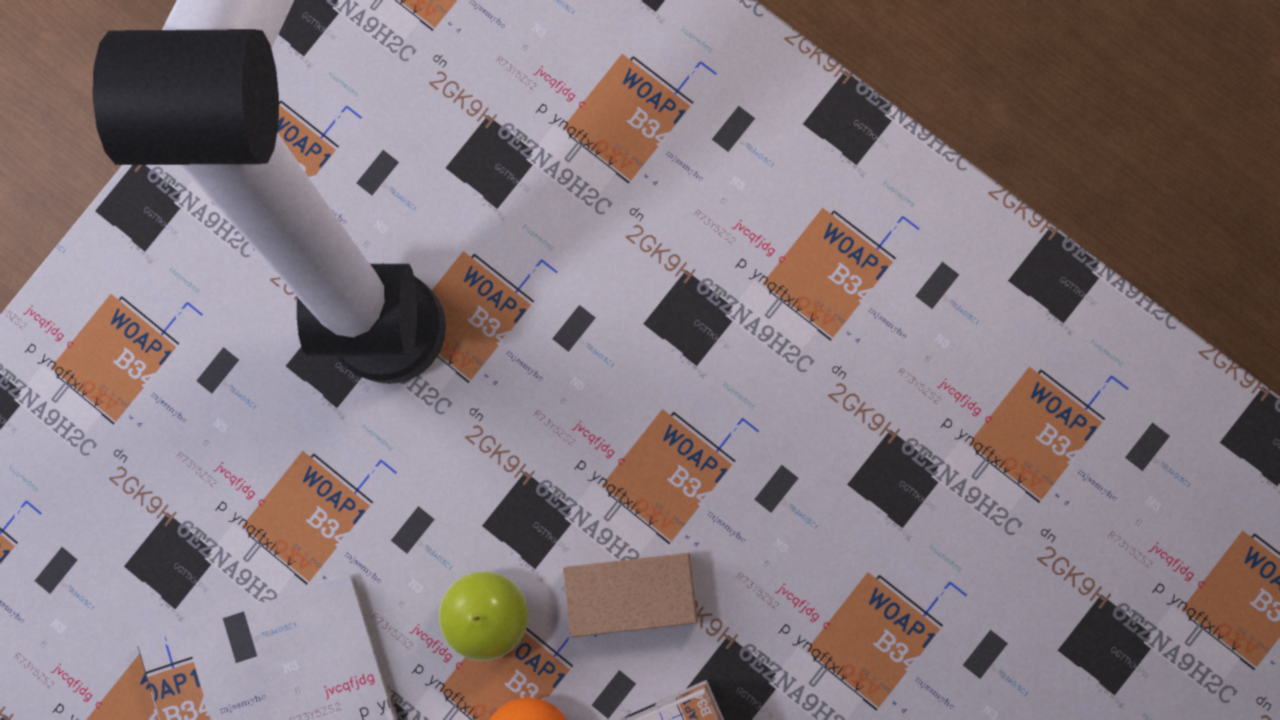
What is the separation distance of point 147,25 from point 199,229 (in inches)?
30.14

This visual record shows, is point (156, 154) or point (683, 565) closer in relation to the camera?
point (156, 154)

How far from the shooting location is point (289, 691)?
1194 mm

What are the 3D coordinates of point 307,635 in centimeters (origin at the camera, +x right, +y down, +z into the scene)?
(-23.0, 19.1, 119.7)

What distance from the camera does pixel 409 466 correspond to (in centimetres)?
121.7

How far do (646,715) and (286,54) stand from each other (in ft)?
1.762

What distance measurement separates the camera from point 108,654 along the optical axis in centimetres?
121.7

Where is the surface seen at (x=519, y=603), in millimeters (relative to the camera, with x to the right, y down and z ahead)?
(-81, 164, 1164)

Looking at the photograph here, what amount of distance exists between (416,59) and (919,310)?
40.2cm

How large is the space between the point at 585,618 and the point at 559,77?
0.384 m

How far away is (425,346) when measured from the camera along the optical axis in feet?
3.901

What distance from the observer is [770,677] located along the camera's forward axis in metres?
1.189

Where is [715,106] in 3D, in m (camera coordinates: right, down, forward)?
(0.054, -0.180, 1.229)

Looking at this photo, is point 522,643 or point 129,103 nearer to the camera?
point 129,103

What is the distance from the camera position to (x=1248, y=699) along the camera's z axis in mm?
1169

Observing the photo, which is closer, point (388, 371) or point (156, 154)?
point (156, 154)

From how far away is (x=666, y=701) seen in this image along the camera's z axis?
115.9cm

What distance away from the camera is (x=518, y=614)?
116.0 centimetres

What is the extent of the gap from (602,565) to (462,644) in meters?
0.108

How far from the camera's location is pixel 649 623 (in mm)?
1172

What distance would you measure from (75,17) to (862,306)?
111.5 centimetres
